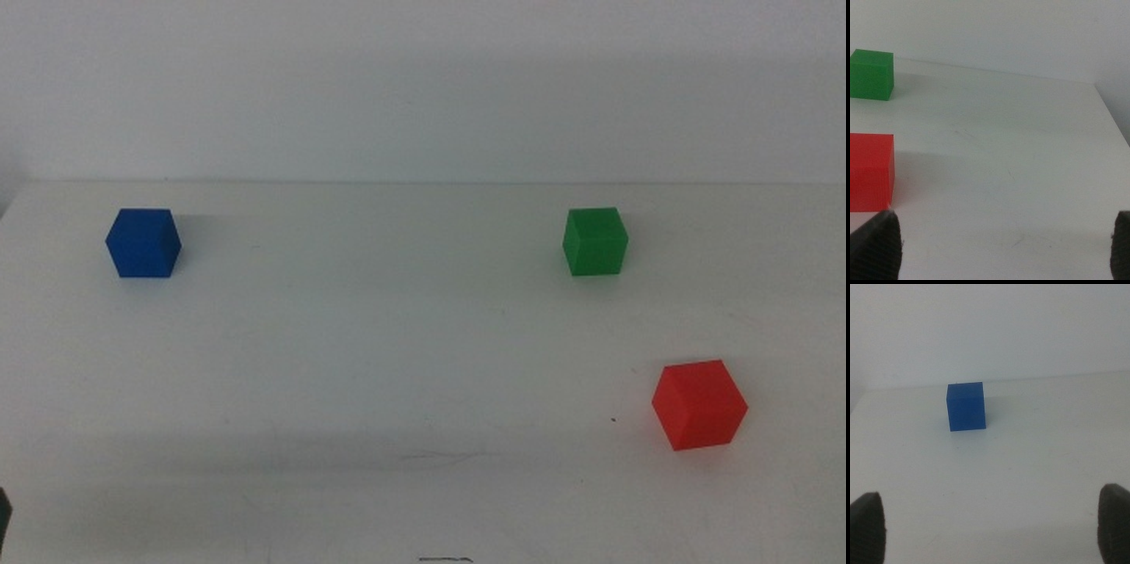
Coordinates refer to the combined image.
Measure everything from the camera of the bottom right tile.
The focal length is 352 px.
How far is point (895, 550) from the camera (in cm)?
31.8
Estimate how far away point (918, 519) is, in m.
0.35
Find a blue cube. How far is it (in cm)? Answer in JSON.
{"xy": [967, 405], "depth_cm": 47.2}
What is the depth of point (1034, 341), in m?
0.61
